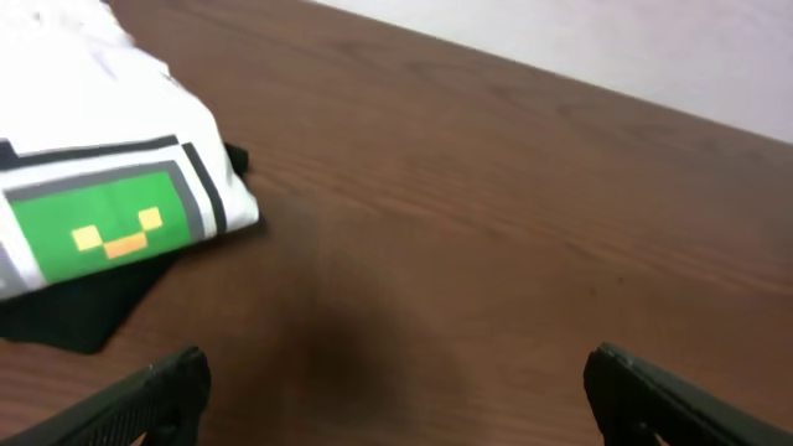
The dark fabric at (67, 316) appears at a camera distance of 20.2 centimeters.
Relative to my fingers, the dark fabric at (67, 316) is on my left.
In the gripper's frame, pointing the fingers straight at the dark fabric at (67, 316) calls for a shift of 16.8 centimeters left and 5.9 centimeters down.
